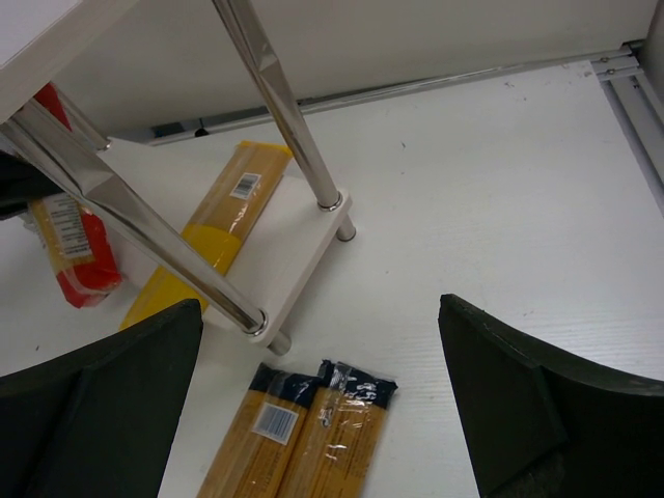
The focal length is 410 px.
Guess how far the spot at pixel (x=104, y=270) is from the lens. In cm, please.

46.3

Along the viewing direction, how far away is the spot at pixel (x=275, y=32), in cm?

62.8

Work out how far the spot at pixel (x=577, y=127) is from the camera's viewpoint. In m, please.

0.504

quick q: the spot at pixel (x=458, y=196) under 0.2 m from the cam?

nope

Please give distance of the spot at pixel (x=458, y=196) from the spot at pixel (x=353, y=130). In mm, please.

212

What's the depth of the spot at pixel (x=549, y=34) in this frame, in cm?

57.9

